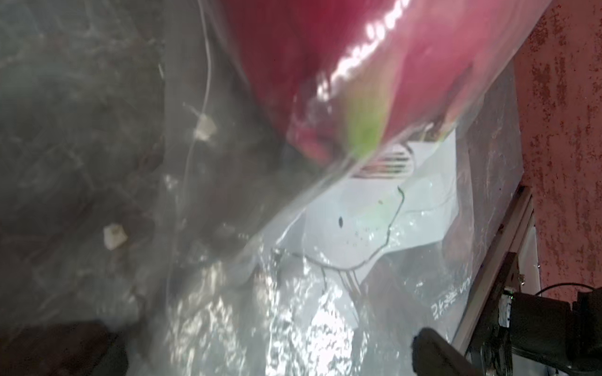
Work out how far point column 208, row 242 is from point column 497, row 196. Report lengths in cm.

44 cm

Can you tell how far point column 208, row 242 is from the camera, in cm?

12 cm

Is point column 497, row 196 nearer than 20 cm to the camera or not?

no

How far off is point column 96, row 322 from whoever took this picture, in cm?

9 cm

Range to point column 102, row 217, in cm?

9 cm

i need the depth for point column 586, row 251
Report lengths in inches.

25 in

